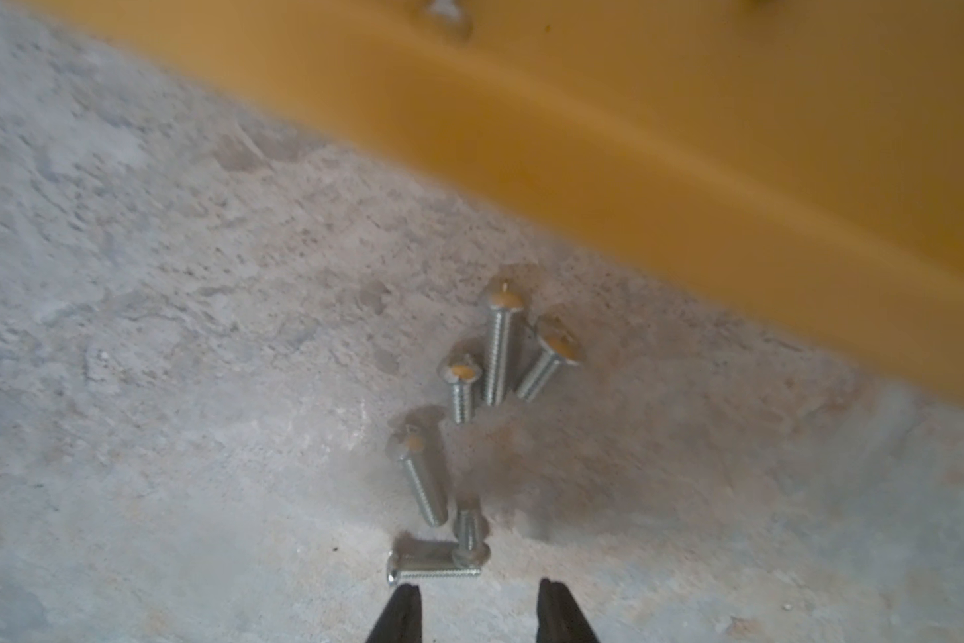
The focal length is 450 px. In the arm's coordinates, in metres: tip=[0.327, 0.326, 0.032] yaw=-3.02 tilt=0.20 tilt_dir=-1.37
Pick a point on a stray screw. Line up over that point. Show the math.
Stray screw: at (408, 445)
Going straight down, the gripper lands at: (483, 550)
Offset right in the picture ≈ -0.017 m
Offset up in the picture ≈ 0.028 m
Picture right, in the arm's axes = (cos(yaw), sin(yaw)) = (cos(-3.02), sin(-3.02)) = (-0.993, -0.121)
Picture up, in the arm's axes = (-sin(yaw), cos(yaw)) = (0.121, -0.993)
Move = offset right × picture right + offset up × picture up = -0.017 × (-0.993, -0.121) + 0.028 × (0.121, -0.993) = (0.020, -0.026) m
New position = tip + move = (0.327, 0.326) + (0.020, -0.026) = (0.347, 0.300) m
Distance to move = √(0.020² + (-0.026)²) = 0.033 m
Lined up before the move (within 0.02 m)? 0.033 ≥ 0.02, so no
